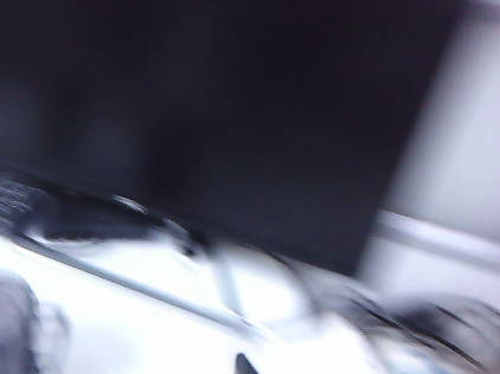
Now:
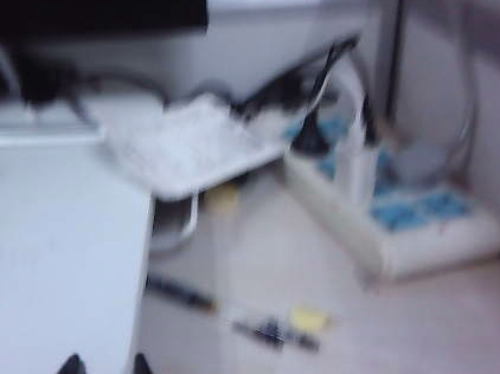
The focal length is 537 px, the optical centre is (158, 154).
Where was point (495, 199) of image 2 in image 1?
out of view
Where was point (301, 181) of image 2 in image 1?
out of view
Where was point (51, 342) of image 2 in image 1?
out of view
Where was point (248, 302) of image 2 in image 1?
out of view
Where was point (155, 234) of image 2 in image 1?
out of view
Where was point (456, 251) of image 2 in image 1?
out of view
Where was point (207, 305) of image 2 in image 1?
out of view
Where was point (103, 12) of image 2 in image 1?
[283, 239]
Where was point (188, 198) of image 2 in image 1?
out of view
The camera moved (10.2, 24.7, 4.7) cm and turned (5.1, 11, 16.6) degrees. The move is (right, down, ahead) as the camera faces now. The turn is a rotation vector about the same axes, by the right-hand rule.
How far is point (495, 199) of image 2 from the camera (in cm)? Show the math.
Match in image 1: out of view, so can't triangulate
Depth ≈ 43.0 cm
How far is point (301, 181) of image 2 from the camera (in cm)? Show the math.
Match in image 1: out of view, so can't triangulate
Depth ≈ 49.7 cm
